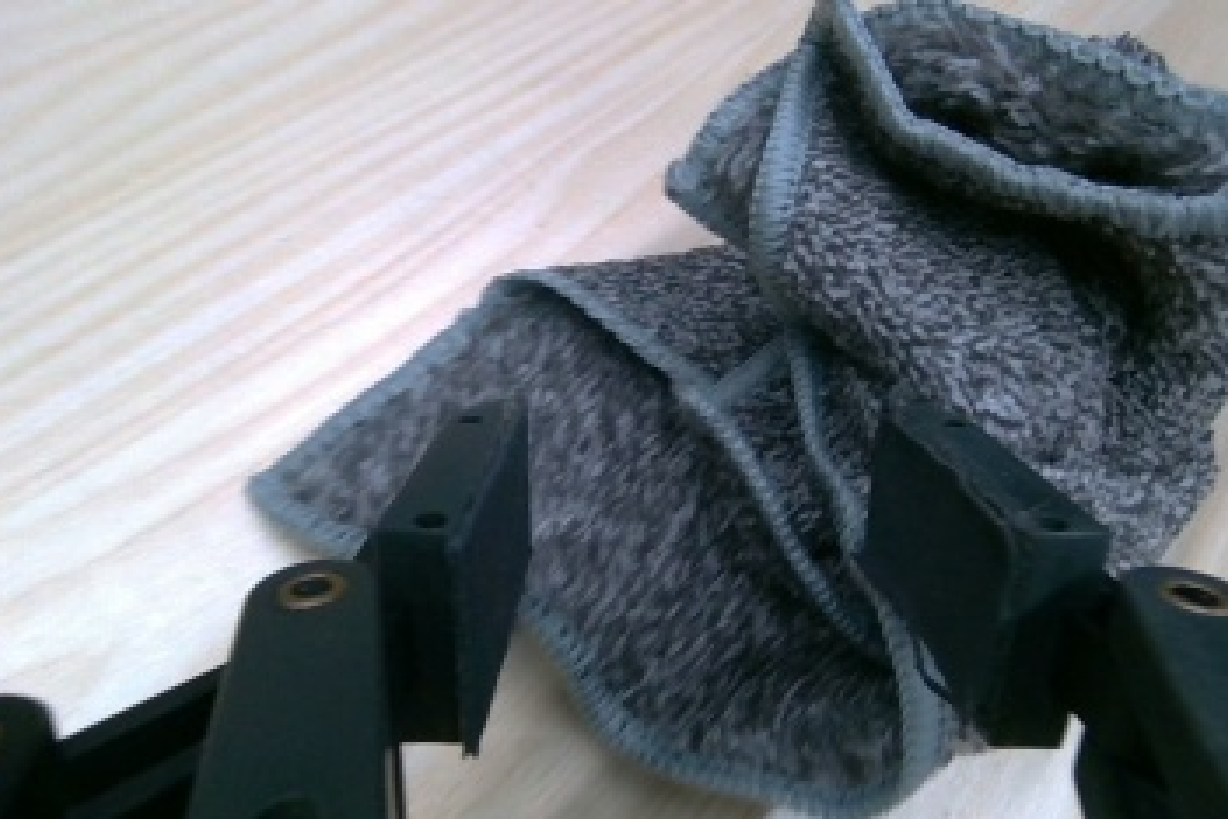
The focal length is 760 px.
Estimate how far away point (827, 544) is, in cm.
11.4
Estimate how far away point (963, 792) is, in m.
0.129
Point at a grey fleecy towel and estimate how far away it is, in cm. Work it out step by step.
Position in the image: (1019, 218)
Opposite edges: (556, 656), (1222, 94)
Size in the image = √((1222 - 556)² + (656 - 94)²) = 871 px
Actual size ≈ 12.0 cm
Depth = focal length · actual size / size in the image = 760 · 12.0 / 871 = 10.5 cm
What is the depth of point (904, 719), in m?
0.099
